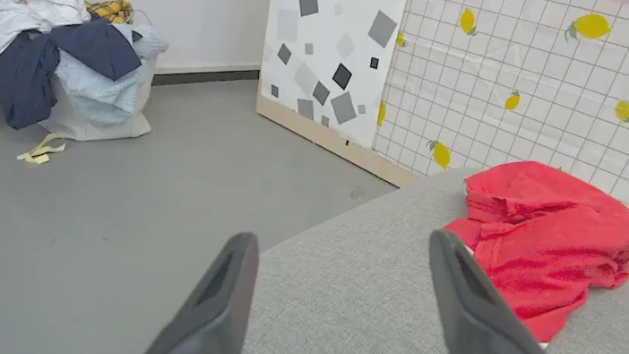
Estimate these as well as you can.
Along the camera's viewing axis, the spot at (623,285) is 1.3 ft out.
The front-to-back separation from the spot at (131,37) back to the spot at (248,68) is 3.1 ft.
The spot at (456,111) sits 4.0 ft from the camera.
Depth comparison of the spot at (242,53) and the spot at (245,133): the farther is the spot at (242,53).
